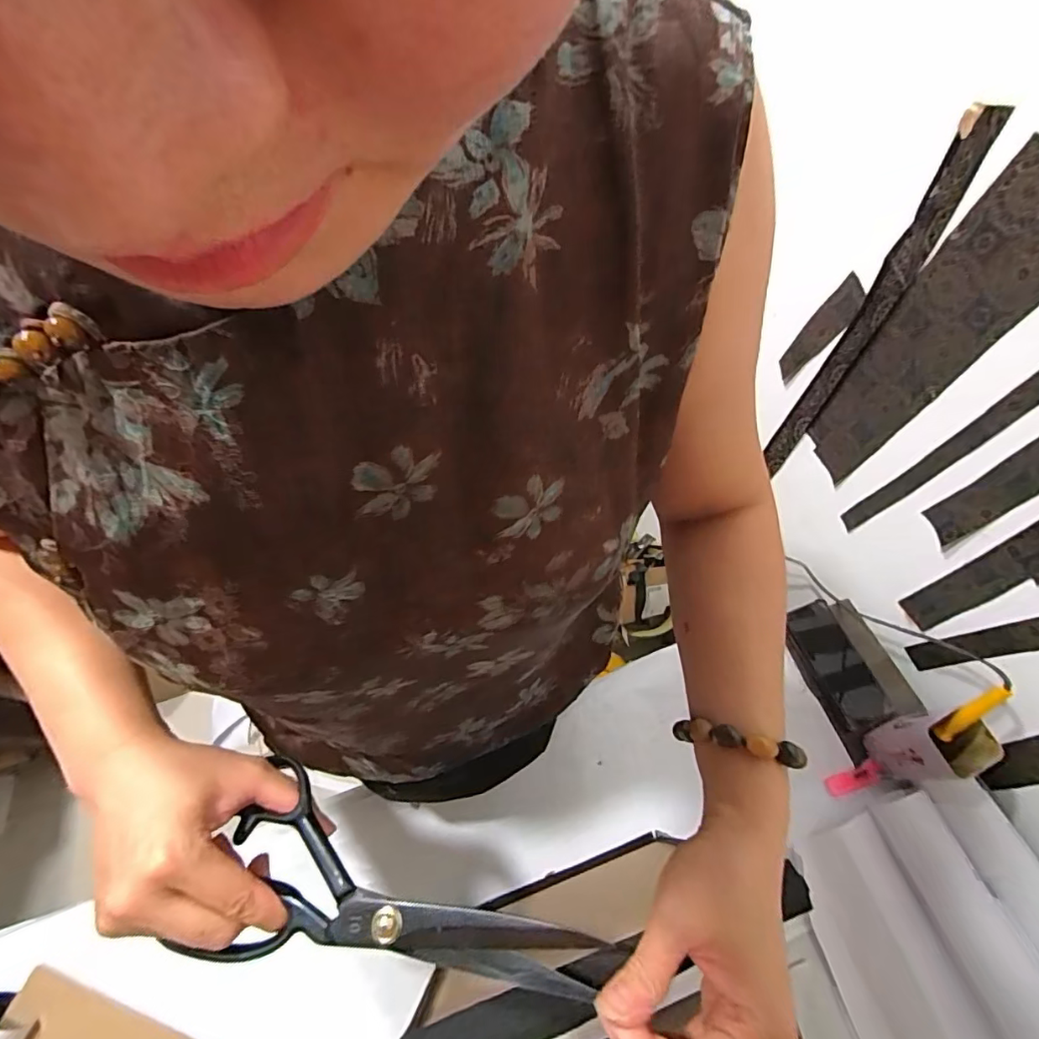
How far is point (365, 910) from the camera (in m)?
0.26
